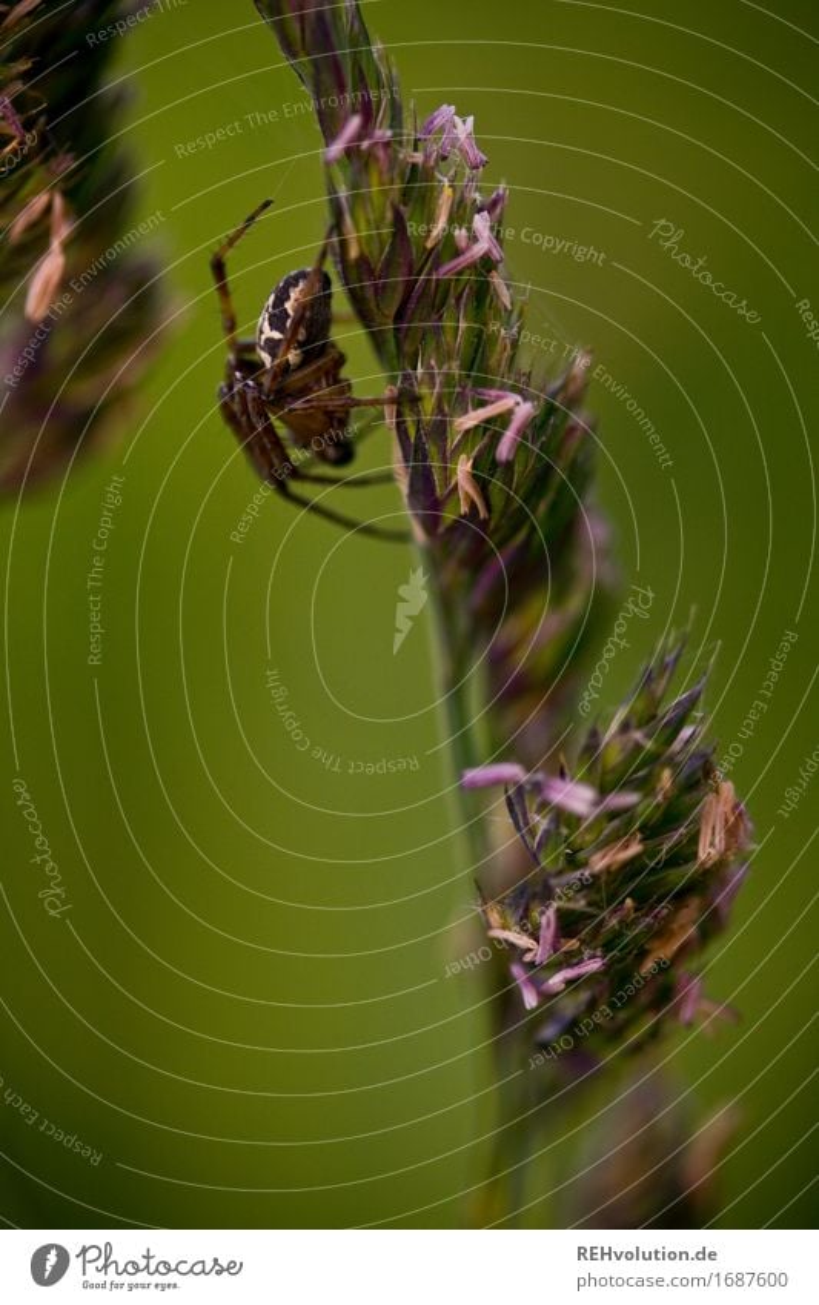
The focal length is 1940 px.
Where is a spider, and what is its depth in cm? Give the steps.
Location: (291, 385)
Opposite edges: (245, 219), (331, 520)
Apparent span = √((331 - 245)² + (520 - 219)²) = 313 px
Physical span ≈ 1.8 cm
Distance from the camera = focal length · physical span / apparent span = 1940 · 1.8 / 313 = 11.2 cm
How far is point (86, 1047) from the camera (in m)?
0.126
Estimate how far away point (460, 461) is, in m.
0.102
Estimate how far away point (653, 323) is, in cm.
13.0
